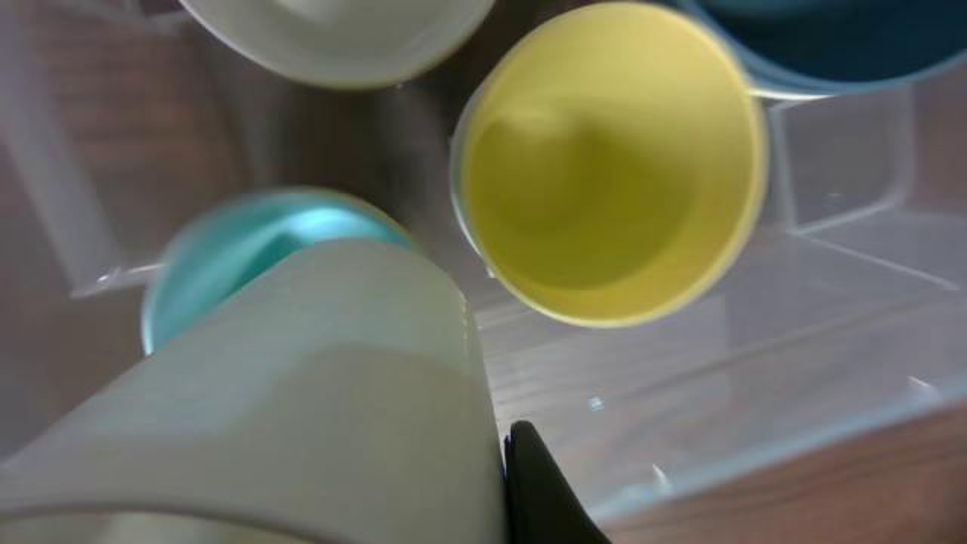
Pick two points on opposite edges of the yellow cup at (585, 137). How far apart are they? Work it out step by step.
Real size: about 7.8 cm
Endpoints: (505, 57), (722, 274)
Size in pixels = sqrt((722 - 505)^2 + (274 - 57)^2) = 307 px
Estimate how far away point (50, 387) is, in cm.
23.5
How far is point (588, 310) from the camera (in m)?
0.132
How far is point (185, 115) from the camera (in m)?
0.219
